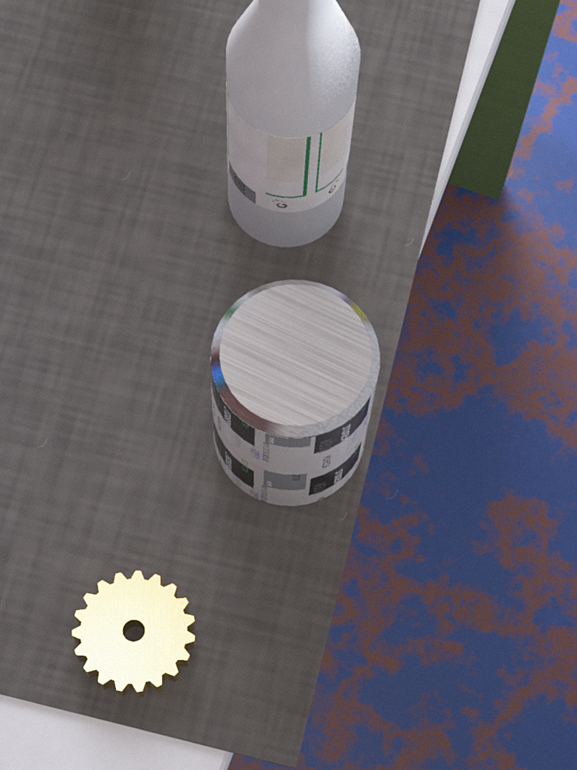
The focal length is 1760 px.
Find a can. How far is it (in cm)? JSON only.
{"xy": [292, 391], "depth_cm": 75.6}
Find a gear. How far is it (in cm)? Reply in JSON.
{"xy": [140, 655], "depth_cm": 80.9}
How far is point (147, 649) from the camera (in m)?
0.810
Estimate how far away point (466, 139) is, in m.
1.739
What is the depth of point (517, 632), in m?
1.665
